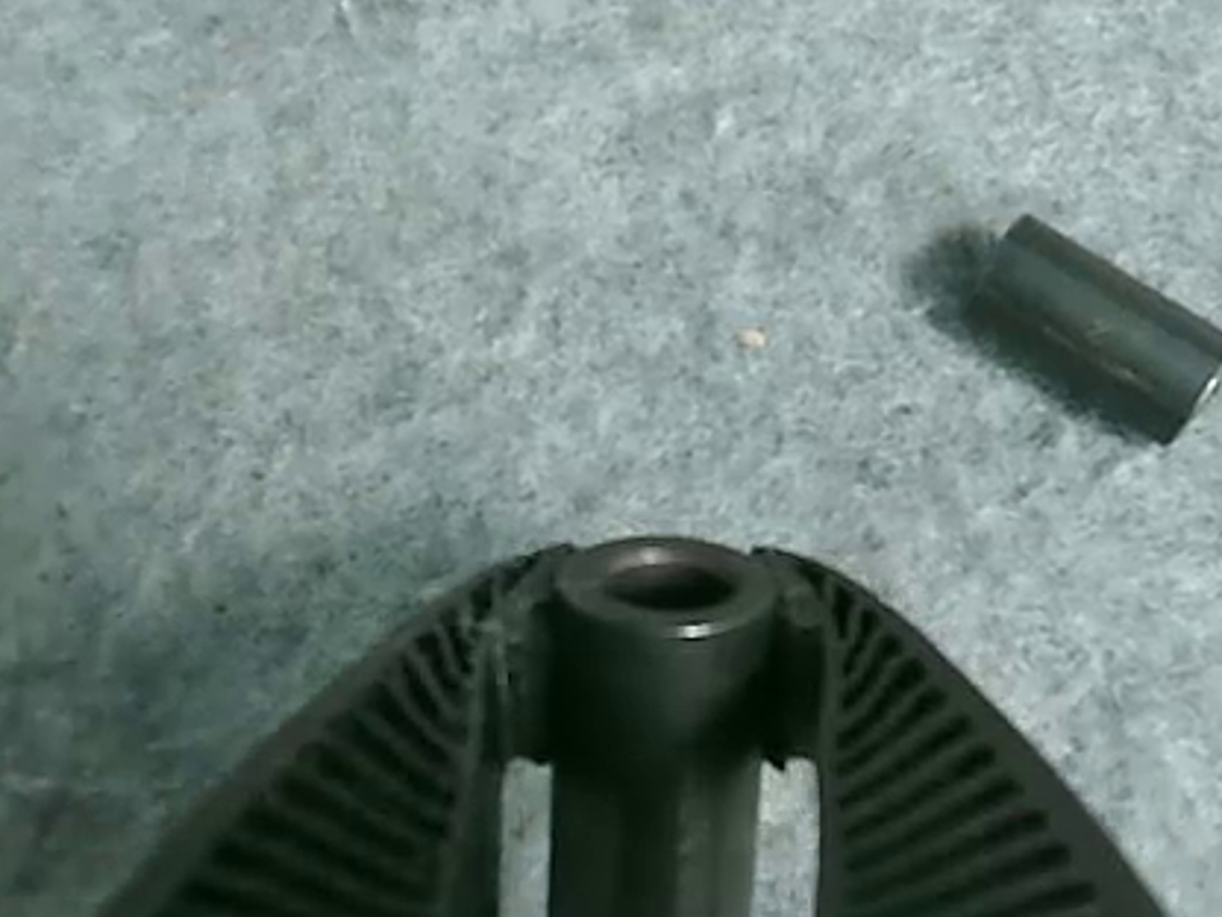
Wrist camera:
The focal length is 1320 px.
[request] What width must the gripper clear to close on the dark metal sleeve at (1117, 339) in inches?
[reply] 0.6 inches
[request] Please tell me the depth of the dark metal sleeve at (1117, 339) as seen from the camera.
Options: 26.8 inches | 53.0 inches | 13.6 inches | 6.9 inches
[reply] 6.9 inches
[request] I'm curious how long the dark metal sleeve at (1117, 339) is.
Options: 2.2 inches | 3.9 inches | 1.3 inches
[reply] 1.3 inches
